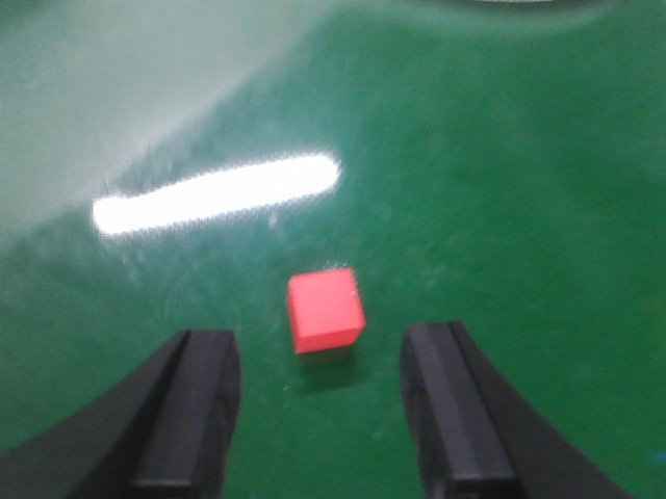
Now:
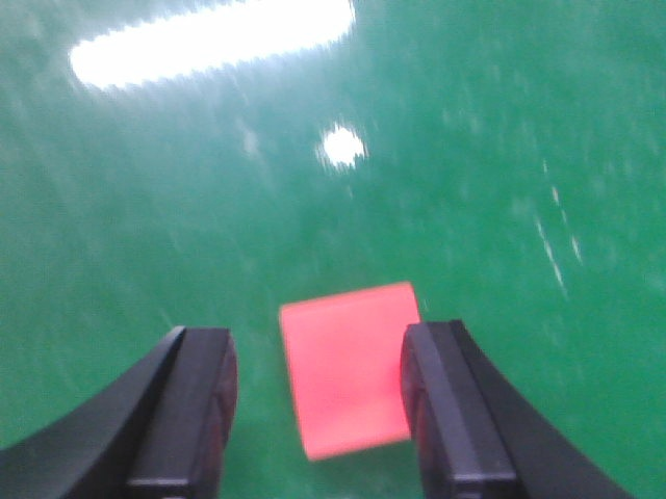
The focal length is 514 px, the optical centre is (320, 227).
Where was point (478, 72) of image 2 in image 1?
[395, 186]
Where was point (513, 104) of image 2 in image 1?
[414, 202]
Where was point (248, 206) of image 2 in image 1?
[274, 249]
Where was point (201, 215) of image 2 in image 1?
[250, 253]
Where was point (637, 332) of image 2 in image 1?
[482, 316]
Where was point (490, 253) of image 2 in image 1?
[402, 275]
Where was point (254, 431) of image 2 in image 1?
[276, 359]
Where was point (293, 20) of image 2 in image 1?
[298, 160]
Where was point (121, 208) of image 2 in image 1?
[209, 249]
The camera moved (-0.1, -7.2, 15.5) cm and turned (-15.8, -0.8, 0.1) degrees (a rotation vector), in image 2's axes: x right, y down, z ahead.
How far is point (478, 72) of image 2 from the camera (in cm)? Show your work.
Match in image 1: (395, 186)
Lens distortion: small
Without the rotation = (395, 186) rotated by (15.8, 0.8, -0.1) degrees = (407, 36)
Parallax in x = 407 - 478 = -71 px
Pixels from centre = 407 - 320 = 87 px
Depth = (focal length * move right - pixels from centre * move ahead) / parallax = (514 * (-0.1) - 87 * 15.5) / (-71) = (-51.4 - 1348.5) / (-71) = -1399.9 / (-71) = 19.7 cm
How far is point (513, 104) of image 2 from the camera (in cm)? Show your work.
Match in image 1: (414, 202)
Lens distortion: small
Without the rotation = (414, 202) rotated by (15.8, 0.8, -0.1) degrees = (427, 54)
Parallax in x = 427 - 513 = -86 px
Pixels from centre = 427 - 320 = 107 px
Depth = (focal length * move right - pixels from centre * move ahead) / parallax = (514 * (-0.1) - 107 * 15.5) / (-86) = (-51.4 - 1658.5) / (-86) = -1709.9 / (-86) = 19.9 cm
